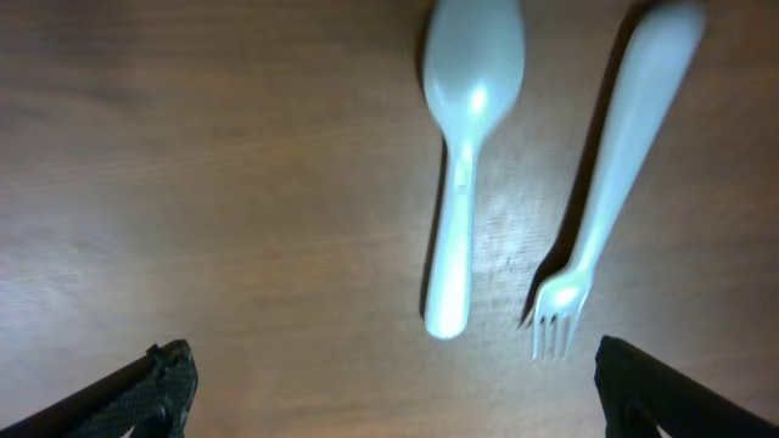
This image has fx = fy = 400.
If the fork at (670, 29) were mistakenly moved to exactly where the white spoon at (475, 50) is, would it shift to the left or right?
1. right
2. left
2
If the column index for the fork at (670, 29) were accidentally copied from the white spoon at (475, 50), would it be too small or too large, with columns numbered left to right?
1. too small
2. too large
1
